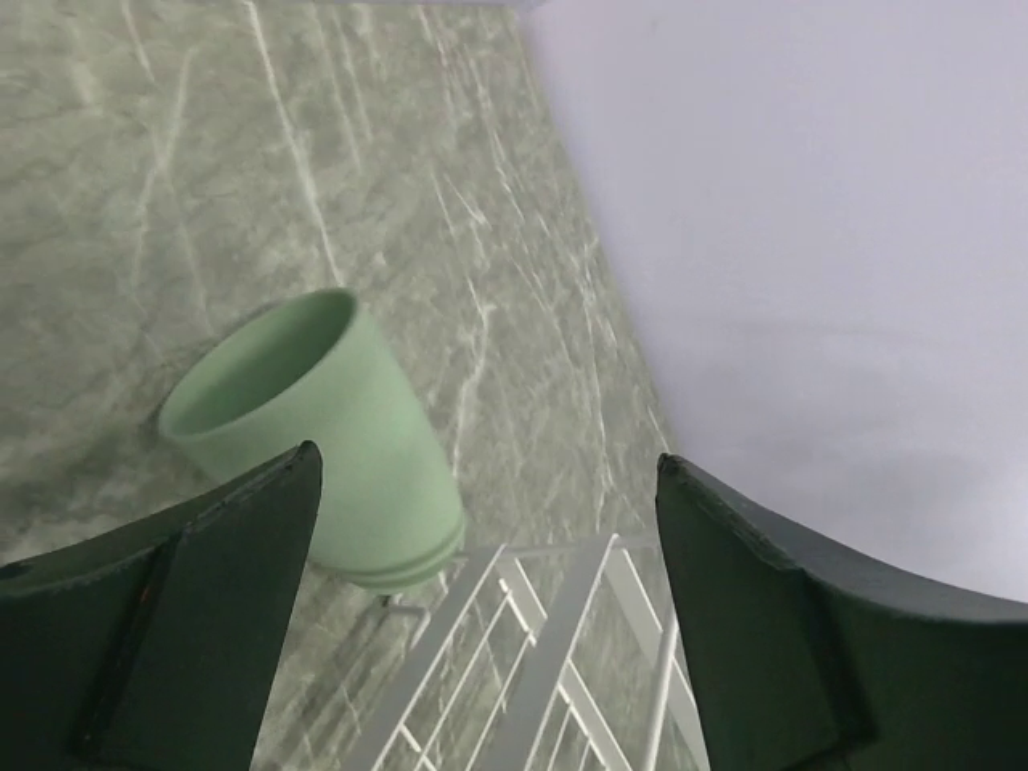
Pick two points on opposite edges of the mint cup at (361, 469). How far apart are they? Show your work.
Real size ≈ 11.8 cm
Opposite edges: (230, 338), (448, 556)
Size in pixels = √((448 - 230)² + (556 - 338)²) = 308 px
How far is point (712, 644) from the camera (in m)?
0.11
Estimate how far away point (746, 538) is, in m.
0.09
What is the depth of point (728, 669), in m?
0.10
